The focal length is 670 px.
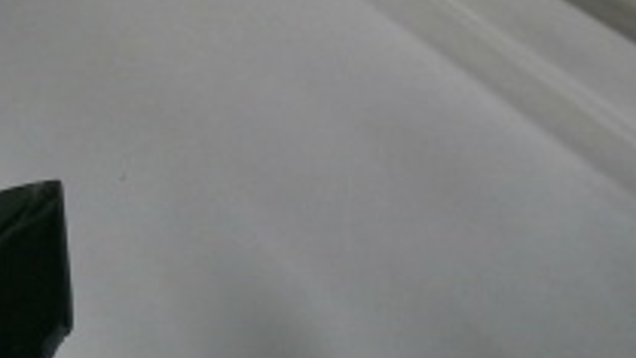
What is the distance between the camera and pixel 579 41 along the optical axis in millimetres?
177

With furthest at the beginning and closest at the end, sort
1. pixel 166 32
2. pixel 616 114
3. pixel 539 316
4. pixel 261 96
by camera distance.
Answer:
pixel 166 32 > pixel 261 96 > pixel 616 114 > pixel 539 316

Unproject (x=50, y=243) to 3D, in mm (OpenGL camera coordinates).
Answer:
(-32, -8, -79)

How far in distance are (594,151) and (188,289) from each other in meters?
0.102

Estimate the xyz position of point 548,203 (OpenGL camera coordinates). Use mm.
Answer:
(53, -6, -153)

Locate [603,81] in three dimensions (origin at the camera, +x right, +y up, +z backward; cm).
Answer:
(7.3, 2.5, -16.8)

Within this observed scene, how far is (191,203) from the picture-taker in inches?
6.72

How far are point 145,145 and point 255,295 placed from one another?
0.189 ft

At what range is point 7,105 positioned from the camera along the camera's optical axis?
0.202 meters

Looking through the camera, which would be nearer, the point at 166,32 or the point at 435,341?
the point at 435,341

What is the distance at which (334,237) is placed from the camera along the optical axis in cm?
15.8

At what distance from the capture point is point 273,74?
0.190 metres

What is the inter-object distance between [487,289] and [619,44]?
0.258ft

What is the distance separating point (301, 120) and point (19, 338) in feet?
0.373

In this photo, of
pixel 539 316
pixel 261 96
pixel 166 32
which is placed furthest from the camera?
pixel 166 32

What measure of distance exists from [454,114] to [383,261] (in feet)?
0.147

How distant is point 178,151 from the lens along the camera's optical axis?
180mm

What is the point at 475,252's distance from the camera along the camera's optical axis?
150mm

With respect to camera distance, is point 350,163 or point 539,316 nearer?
point 539,316

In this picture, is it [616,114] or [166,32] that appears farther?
[166,32]

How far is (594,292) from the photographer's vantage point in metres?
0.140

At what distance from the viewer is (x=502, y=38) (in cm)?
18.2

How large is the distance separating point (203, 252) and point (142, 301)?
18 millimetres
